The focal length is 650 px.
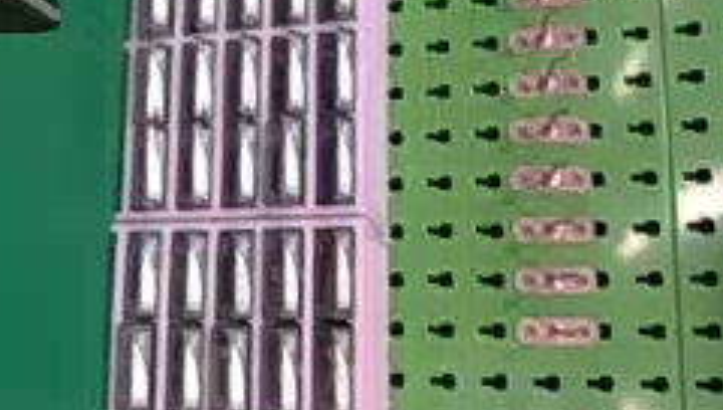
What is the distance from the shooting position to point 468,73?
692 mm

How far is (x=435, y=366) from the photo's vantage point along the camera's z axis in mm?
639

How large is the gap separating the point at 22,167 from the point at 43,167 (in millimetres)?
22

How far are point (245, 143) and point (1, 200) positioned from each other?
7.59 inches

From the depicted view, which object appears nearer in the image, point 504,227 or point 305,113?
point 305,113

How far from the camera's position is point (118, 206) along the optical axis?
56.5 cm

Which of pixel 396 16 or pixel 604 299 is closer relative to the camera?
pixel 604 299

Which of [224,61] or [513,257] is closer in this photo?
[224,61]

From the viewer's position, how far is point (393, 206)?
0.677m

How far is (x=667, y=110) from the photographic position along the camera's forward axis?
646 mm

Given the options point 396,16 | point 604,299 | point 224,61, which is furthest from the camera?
point 396,16

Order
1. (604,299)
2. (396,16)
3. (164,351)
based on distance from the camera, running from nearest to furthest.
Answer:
(164,351) → (604,299) → (396,16)

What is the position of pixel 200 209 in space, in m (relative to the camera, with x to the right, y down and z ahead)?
(-0.136, 0.004, 0.549)

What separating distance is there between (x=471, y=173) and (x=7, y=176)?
0.422m

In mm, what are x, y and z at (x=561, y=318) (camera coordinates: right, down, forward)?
(193, 109, 627)

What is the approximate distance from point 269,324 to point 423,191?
23.6 cm

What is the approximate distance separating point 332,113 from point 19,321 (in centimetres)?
28.2

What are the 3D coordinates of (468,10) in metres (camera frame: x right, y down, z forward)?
(0.114, -0.208, 0.705)

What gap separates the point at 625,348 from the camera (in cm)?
61.1

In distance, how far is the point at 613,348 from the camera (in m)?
0.614

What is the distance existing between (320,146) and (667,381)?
388mm

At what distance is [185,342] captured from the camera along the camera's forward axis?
0.524 m

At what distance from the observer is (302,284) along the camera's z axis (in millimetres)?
518
